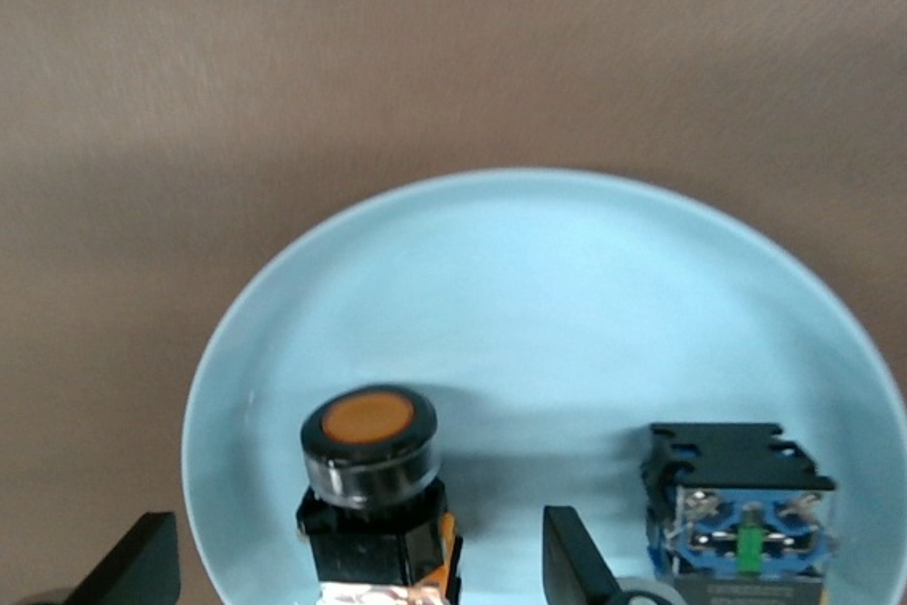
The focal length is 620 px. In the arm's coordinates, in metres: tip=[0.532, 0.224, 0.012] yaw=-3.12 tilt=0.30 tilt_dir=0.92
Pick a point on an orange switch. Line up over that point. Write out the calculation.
Orange switch: at (374, 529)
Going straight down, the gripper lands at: (365, 523)
Error right in the picture: about 0.004 m
Error up in the picture: about 0.005 m
Picture right, in the arm's axes = (cos(yaw), sin(yaw)) = (cos(-3.12), sin(-3.12)) = (-1.000, -0.022)
Picture up, in the arm's axes = (-sin(yaw), cos(yaw)) = (0.022, -1.000)
Move = error right * picture right + error up * picture up = 0.004 * (-1.000, -0.022) + 0.005 * (0.022, -1.000) = (-0.004, -0.005) m
Target = tip + move = (0.532, 0.224) + (-0.004, -0.005) = (0.528, 0.219) m
Length of the move = sqrt((-0.004)^2 + (-0.005)^2) = 0.006 m
Lined up before the move (within 0.02 m)? 0.006 < 0.02, so yes
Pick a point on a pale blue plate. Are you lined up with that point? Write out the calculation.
Pale blue plate: at (527, 268)
Going straight down, the gripper lands at: (365, 523)
Error right in the picture: about 0.039 m
Error up in the picture: about 0.066 m
Picture right, in the arm's axes = (cos(yaw), sin(yaw)) = (cos(-3.12), sin(-3.12)) = (-1.000, -0.022)
Picture up, in the arm's axes = (-sin(yaw), cos(yaw)) = (0.022, -1.000)
Move = error right * picture right + error up * picture up = 0.039 * (-1.000, -0.022) + 0.066 * (0.022, -1.000) = (-0.038, -0.067) m
Target = tip + move = (0.532, 0.224) + (-0.038, -0.067) = (0.494, 0.157) m
Length of the move = sqrt((-0.038)^2 + (-0.067)^2) = 0.077 m
Lined up (within 0.02 m)? 0.077 >= 0.02, so no
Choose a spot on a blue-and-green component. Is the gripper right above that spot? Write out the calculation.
Blue-and-green component: at (740, 525)
Going straight down, the gripper lands at: (365, 523)
Error right in the picture: about 0.089 m
Error up in the picture: about 0.014 m
Picture right, in the arm's axes = (cos(yaw), sin(yaw)) = (cos(-3.12), sin(-3.12)) = (-1.000, -0.022)
Picture up, in the arm's axes = (-sin(yaw), cos(yaw)) = (0.022, -1.000)
Move = error right * picture right + error up * picture up = 0.089 * (-1.000, -0.022) + 0.014 * (0.022, -1.000) = (-0.089, -0.016) m
Target = tip + move = (0.532, 0.224) + (-0.089, -0.016) = (0.443, 0.208) m
Length of the move = sqrt((-0.089)^2 + (-0.016)^2) = 0.090 m
Lined up (within 0.02 m)? 0.090 >= 0.02, so no
